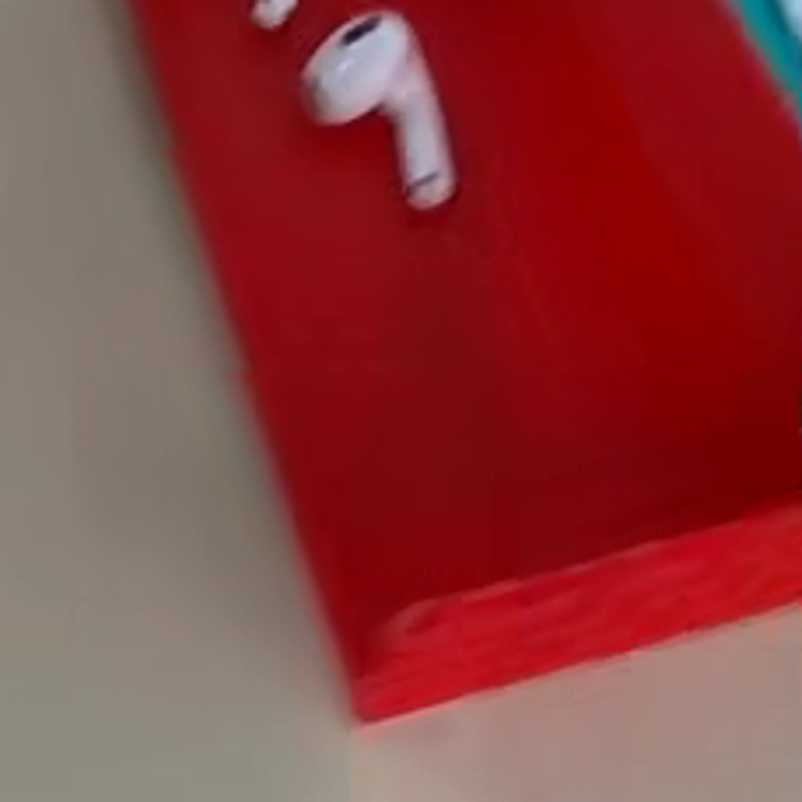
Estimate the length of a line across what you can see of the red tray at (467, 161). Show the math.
True span: about 9.2 cm
Edges: (207, 245), (758, 69)
Apparent span = sqrt((758 - 207)^2 + (245 - 69)^2) = 578 px
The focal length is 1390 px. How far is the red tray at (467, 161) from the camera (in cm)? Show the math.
Distance from the camera = focal length * true span / apparent span = 1390 * 9.2 / 578 = 22.1 cm
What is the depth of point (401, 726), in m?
0.188
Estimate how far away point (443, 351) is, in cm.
21.7
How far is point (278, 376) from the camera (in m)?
0.212
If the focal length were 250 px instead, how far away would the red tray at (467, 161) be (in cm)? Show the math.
Distance from the camera = focal length * true span / apparent span = 250 * 9.2 / 578 = 4.0 cm
